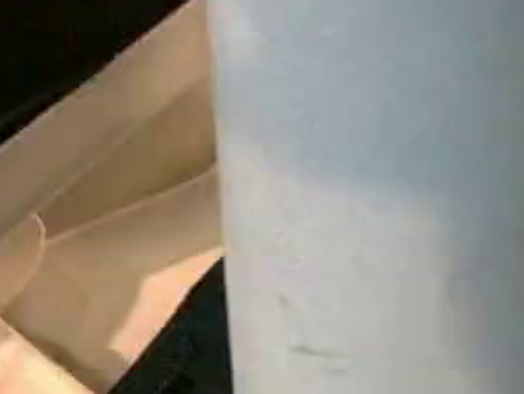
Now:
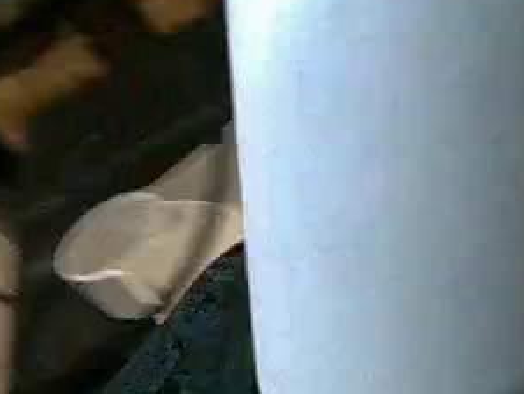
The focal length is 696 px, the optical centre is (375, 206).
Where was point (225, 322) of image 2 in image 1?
on the gripper
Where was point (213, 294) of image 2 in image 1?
on the gripper
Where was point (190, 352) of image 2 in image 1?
on the gripper
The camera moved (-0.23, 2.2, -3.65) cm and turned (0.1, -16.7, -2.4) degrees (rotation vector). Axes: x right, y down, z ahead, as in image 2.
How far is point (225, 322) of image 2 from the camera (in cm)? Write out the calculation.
Match in image 1: it moves with the camera, so can't triangulate
Depth by eye ≈ 7.9 cm
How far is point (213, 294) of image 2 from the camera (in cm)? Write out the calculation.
Match in image 1: it moves with the camera, so can't triangulate
Depth by eye ≈ 8.2 cm
